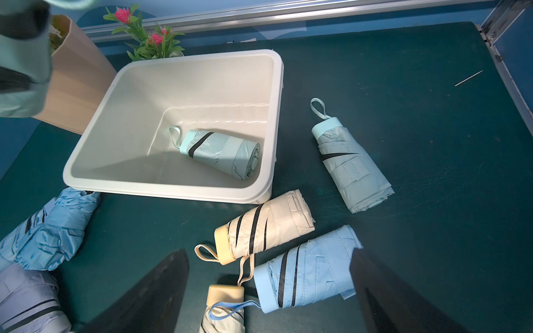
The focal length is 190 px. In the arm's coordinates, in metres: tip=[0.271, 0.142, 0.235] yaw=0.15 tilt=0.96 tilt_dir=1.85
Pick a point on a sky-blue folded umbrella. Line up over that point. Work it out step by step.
Sky-blue folded umbrella: at (308, 277)
Going straight down, the gripper lands at: (292, 266)
Gap right in the image ~ 0.023 m
Gap up in the image ~ -0.011 m
Image right, in the arm's axes = (cos(yaw), sin(yaw)) = (cos(0.15), sin(0.15)) = (0.989, 0.149)
Image up, in the arm's axes = (-sin(yaw), cos(yaw)) = (-0.149, 0.989)
Move = gap right * image right + gap up * image up = 0.023 * (0.989, 0.149) + (-0.011) * (-0.149, 0.989) = (0.024, -0.007) m
Goal = tip + move = (0.271, 0.142) + (0.024, -0.007) = (0.295, 0.135) m
Length of the move = sqrt(0.024**2 + (-0.007)**2) = 0.025 m
Lined up before the move (within 0.02 m)? 0.025 >= 0.02, so no
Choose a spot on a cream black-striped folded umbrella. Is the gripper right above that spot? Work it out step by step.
Cream black-striped folded umbrella: at (268, 228)
Going straight down, the gripper lands at: (292, 266)
Gap right in the image ~ -0.033 m
Gap up in the image ~ 0.048 m
Image right, in the arm's axes = (cos(yaw), sin(yaw)) = (cos(0.15), sin(0.15)) = (0.989, 0.149)
Image up, in the arm's axes = (-sin(yaw), cos(yaw)) = (-0.149, 0.989)
Move = gap right * image right + gap up * image up = -0.033 * (0.989, 0.149) + 0.048 * (-0.149, 0.989) = (-0.040, 0.043) m
Goal = tip + move = (0.271, 0.142) + (-0.040, 0.043) = (0.231, 0.185) m
Length of the move = sqrt((-0.040)**2 + 0.043**2) = 0.059 m
Lined up (within 0.02 m)? 0.059 >= 0.02, so no
